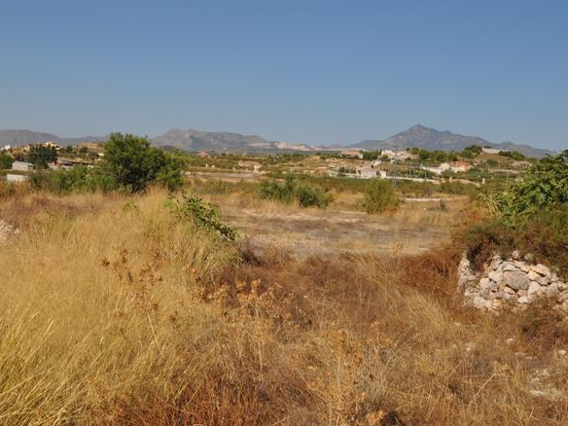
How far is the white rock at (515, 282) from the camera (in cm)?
673.8
